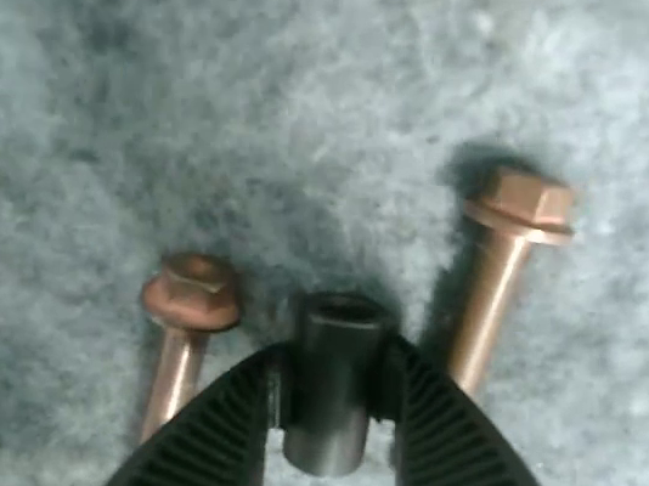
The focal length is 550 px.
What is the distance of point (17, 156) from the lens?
120 mm

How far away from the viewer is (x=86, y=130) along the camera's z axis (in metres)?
0.117

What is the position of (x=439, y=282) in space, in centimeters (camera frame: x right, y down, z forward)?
(2.6, 0.9, 12.1)

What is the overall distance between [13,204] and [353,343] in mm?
80

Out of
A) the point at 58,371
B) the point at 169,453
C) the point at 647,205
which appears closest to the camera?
the point at 169,453

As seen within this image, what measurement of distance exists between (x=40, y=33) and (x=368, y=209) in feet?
0.241

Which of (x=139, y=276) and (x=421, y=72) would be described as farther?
(x=139, y=276)

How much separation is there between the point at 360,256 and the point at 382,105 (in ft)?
0.108

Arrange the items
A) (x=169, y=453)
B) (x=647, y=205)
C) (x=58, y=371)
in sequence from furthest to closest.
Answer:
(x=58, y=371) > (x=647, y=205) > (x=169, y=453)

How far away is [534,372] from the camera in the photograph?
0.407 ft

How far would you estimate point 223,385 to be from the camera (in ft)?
0.341

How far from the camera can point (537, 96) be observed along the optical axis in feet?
0.345

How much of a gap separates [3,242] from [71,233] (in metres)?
0.016

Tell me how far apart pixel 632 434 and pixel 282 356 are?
8.6 centimetres

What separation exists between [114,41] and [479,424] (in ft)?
0.328

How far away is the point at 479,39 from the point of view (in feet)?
0.340

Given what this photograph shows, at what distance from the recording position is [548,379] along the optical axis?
0.124m

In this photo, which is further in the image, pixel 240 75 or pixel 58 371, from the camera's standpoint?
pixel 58 371

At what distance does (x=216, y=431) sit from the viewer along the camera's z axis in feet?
0.310

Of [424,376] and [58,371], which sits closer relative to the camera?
[424,376]

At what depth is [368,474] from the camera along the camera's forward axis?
142 mm

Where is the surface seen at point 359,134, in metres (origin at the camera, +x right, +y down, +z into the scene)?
(0.007, -0.022, 0.112)

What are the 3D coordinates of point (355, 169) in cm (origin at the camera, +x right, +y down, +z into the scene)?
(0.6, -1.5, 11.4)
